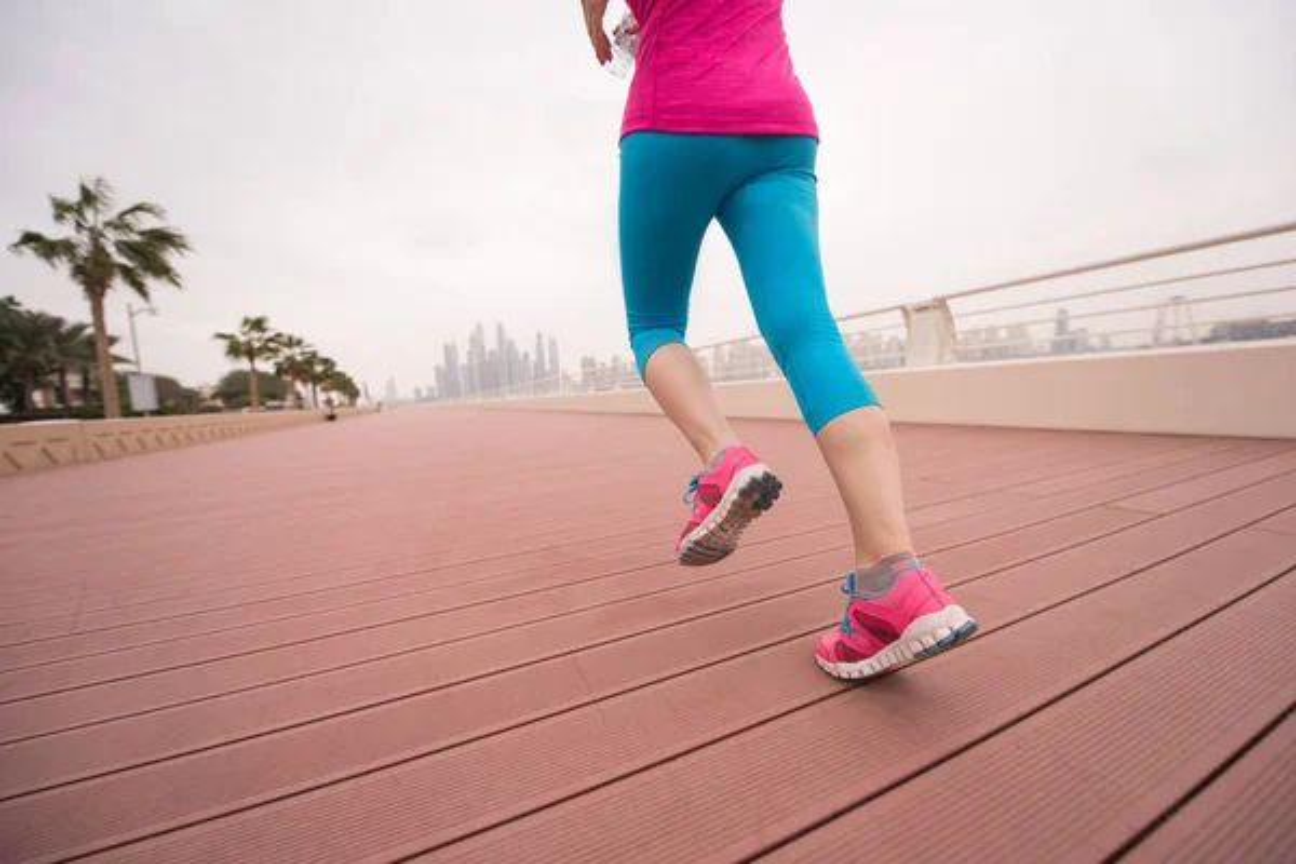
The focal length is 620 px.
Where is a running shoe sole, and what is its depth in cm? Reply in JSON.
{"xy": [910, 644], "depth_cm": 84.4}
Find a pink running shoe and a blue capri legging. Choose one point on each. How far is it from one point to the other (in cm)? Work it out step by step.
Pink running shoe: pixel (893, 627), depth ~ 87.2 cm
Blue capri legging: pixel (761, 247), depth ~ 105.9 cm
Gap in the image plane ~ 60.7 cm
Depth gap = 105.9 - 87.2 = 18.7 cm
Distance = sqrt(gap in the image plane**2 + depth gap**2) = sqrt(60.7**2 + 18.7**2) = 63.5 cm
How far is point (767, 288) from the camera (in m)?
1.037
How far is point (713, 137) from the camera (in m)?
1.017
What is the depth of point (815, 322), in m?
1.008
